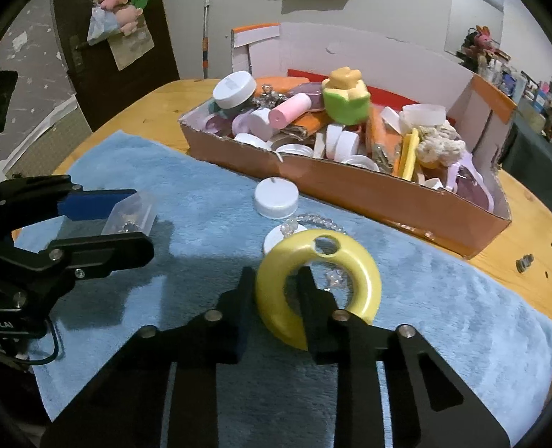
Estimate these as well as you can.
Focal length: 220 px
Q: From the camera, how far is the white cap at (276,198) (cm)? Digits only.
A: 14.8
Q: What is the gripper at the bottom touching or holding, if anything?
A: It appears to be holding a yellow ring-shaped object between its black fingers.
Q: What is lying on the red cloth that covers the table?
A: The cloth on the table is blue, not red, and a round white cap is lying on it.
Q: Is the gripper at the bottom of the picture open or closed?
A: It is partly open, with a gap between its two black fingers.
